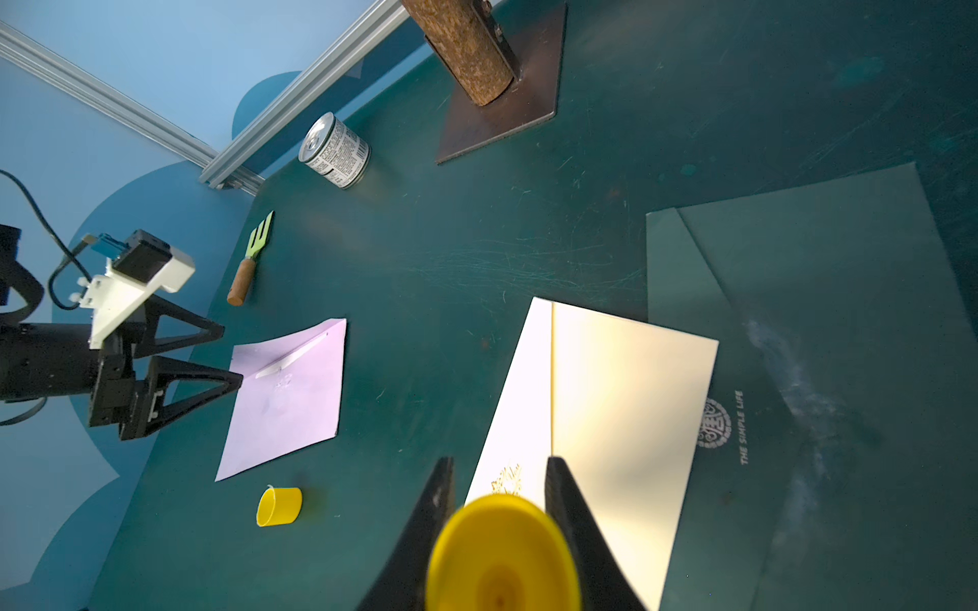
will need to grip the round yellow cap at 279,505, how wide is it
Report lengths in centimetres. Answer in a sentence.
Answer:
The round yellow cap at 279,505 has a width of 3.7 centimetres.
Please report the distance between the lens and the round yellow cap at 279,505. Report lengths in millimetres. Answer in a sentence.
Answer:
Seen from the camera, the round yellow cap at 279,505 lies at a depth of 297 millimetres.
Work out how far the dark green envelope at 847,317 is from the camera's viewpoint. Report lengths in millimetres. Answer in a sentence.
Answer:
In camera coordinates, the dark green envelope at 847,317 has a depth of 151 millimetres.
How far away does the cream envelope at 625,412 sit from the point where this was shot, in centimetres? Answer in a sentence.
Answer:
From where the picture was taken, the cream envelope at 625,412 is about 18.6 centimetres away.
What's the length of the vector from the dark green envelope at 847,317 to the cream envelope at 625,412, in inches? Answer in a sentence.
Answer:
The real-world distance between the dark green envelope at 847,317 and the cream envelope at 625,412 is approximately 4.1 inches.
